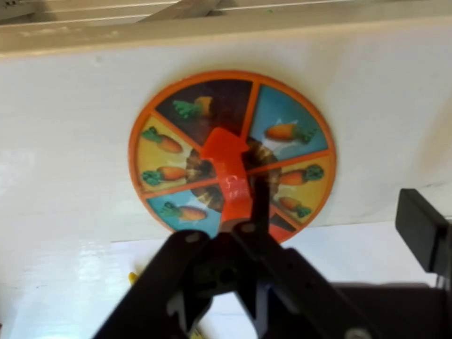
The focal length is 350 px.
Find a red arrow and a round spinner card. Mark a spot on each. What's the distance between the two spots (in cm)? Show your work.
Red arrow: at (223, 147), depth ≈ 15.2 cm
Round spinner card: at (238, 104), depth ≈ 14.6 cm
Difference across the image ≈ 1.9 cm
Depth difference = 15.2 − 14.6 = 0.6 cm
Total distance = √(difference across the image² + depth difference²) = √(1.9² + 0.6²) = 2.0 cm
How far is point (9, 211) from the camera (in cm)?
17.2
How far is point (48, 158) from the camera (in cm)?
15.7
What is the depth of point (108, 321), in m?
0.081
